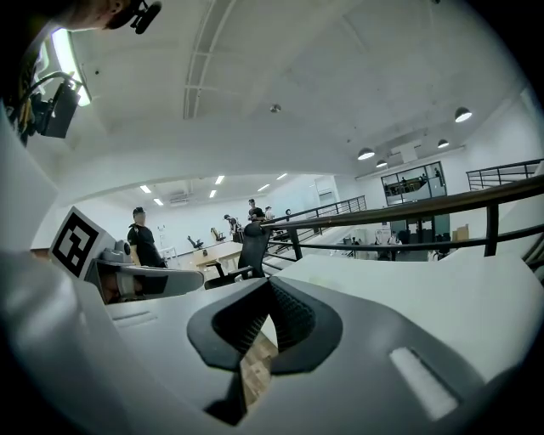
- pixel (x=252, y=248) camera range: 1.54 metres
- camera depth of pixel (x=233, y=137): 2.54 metres
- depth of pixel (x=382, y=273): 0.44 metres
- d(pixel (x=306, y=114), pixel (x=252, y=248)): 3.56 metres
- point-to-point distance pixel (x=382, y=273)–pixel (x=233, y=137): 3.18 metres
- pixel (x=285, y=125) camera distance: 3.15 metres
